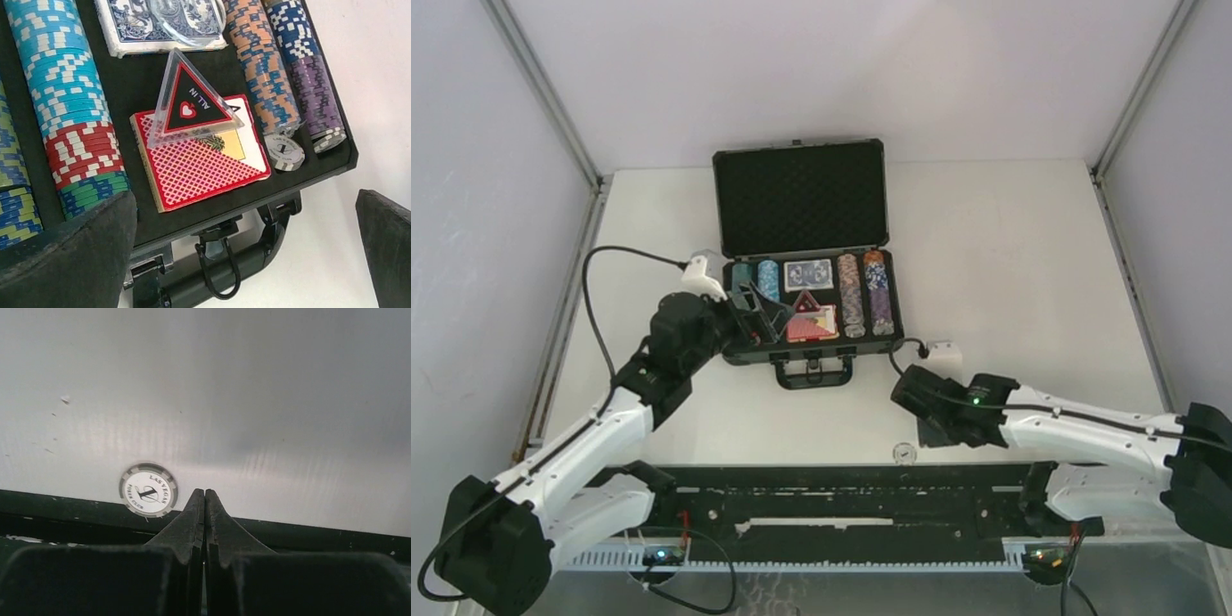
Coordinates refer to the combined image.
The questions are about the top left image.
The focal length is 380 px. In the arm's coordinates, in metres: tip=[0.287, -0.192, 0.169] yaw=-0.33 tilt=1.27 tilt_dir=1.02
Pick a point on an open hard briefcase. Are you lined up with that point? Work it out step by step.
Open hard briefcase: pixel (139, 89)
Where the gripper would land if it went straight down: (118, 236)
Error right in the picture ≈ -0.013 m (measured parallel to the ground, though from here the point appears right of the landing spot)
Error up in the picture ≈ 0.090 m
Picture right, in the arm's axes = (cos(yaw), sin(yaw)) = (cos(-0.33), sin(-0.33)) = (0.946, -0.324)
Picture up, in the arm's axes = (-sin(yaw), cos(yaw)) = (0.324, 0.946)
Move = error right × picture right + error up × picture up = -0.013 × (0.946, -0.324) + 0.090 × (0.324, 0.946) = (0.017, 0.089) m
Goal = tip + move = (0.287, -0.192) + (0.017, 0.089) = (0.304, -0.103) m
Distance to move = √(0.017² + 0.089²) = 0.091 m
Lined up (within 0.02 m)? 0.091 ≥ 0.02, so no
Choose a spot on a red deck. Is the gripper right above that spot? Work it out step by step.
Red deck: pixel (205, 165)
Where the gripper would land if it went straight down: (118, 236)
Error right in the picture ≈ 0.035 m
Error up in the picture ≈ 0.045 m
Picture right, in the arm's axes = (cos(yaw), sin(yaw)) = (cos(-0.33), sin(-0.33)) = (0.946, -0.324)
Picture up, in the arm's axes = (-sin(yaw), cos(yaw)) = (0.324, 0.946)
Move = error right × picture right + error up × picture up = 0.035 × (0.946, -0.324) + 0.045 × (0.324, 0.946) = (0.048, 0.031) m
Goal = tip + move = (0.287, -0.192) + (0.048, 0.031) = (0.335, -0.161) m
Distance to move = √(0.048² + 0.031²) = 0.057 m
Lined up (within 0.02 m)? 0.057 ≥ 0.02, so no
